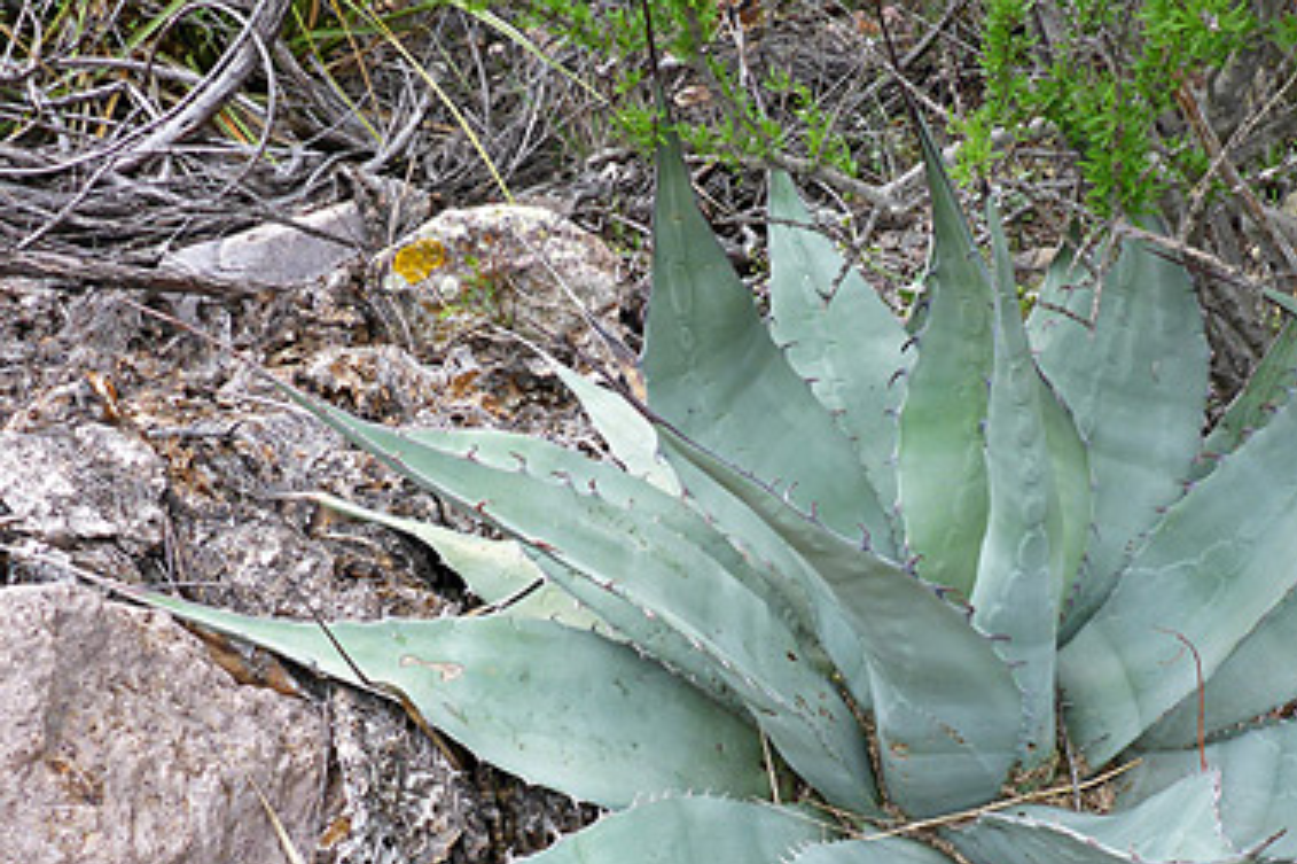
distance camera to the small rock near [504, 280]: 1.42 meters
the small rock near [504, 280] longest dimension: 0.17 meters
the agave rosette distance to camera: 0.99 meters
